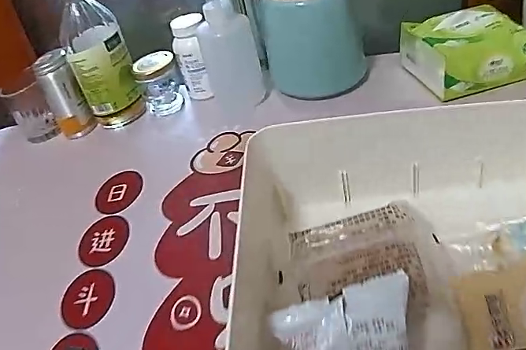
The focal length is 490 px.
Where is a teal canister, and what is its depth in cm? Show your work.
Position in the image: (312, 38)
Edge pixels: (264, 42), (354, 20)
Span in pixels = √((354 - 264)² + (42 - 20)²) = 93 px
Real span ≈ 9.6 cm
Depth = focal length · real span / span in pixels = 490 · 9.6 / 93 = 50.6 cm
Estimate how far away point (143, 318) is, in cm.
35.7
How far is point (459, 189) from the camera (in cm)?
38.6
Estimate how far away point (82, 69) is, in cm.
49.3
